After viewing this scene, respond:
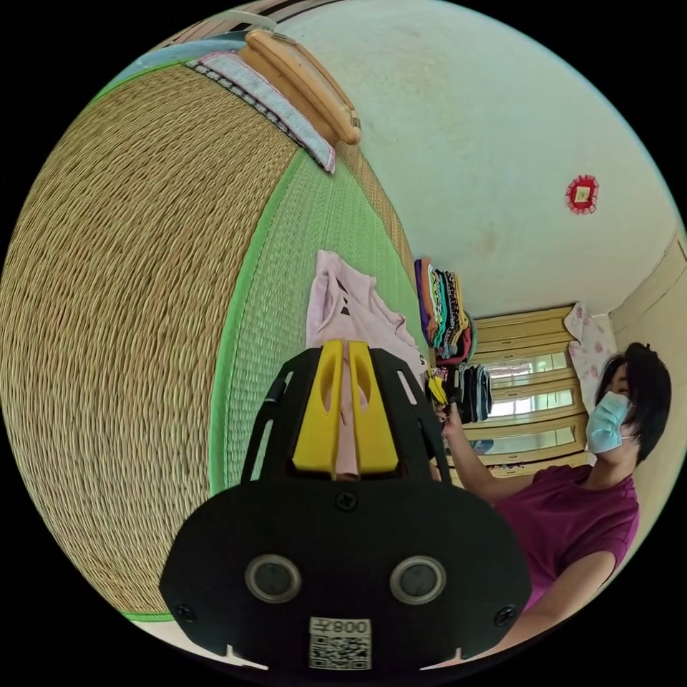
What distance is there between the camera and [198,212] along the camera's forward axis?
13.7 centimetres

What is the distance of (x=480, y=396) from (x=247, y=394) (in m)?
1.991

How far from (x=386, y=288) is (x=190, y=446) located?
2.110ft

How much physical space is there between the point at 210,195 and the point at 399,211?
3.759ft

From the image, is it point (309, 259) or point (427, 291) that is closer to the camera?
point (309, 259)

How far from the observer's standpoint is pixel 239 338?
175 mm

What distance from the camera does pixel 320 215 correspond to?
328 mm

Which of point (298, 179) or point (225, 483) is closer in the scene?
point (225, 483)

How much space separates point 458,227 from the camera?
1.021 m

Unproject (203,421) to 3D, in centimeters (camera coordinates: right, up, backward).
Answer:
(-11.5, -5.9, -13.5)

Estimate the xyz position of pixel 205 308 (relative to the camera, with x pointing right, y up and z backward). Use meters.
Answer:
(-0.121, 0.034, -0.148)

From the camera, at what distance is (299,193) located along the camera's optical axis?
277 mm

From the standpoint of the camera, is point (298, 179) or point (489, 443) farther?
point (489, 443)

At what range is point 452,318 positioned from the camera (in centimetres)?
118.3

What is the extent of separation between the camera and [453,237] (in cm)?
111.1

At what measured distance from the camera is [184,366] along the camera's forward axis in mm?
129

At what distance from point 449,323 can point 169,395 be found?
1.360 meters

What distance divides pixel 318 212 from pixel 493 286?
6.473 ft

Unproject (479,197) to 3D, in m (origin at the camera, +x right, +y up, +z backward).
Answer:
(0.736, 0.827, -0.764)

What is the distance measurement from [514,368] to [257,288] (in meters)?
2.733

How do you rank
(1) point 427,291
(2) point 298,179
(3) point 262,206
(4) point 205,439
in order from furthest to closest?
(1) point 427,291, (2) point 298,179, (3) point 262,206, (4) point 205,439

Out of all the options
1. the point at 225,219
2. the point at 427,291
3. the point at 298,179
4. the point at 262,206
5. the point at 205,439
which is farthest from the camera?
the point at 427,291

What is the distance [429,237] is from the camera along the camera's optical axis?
1.150 m
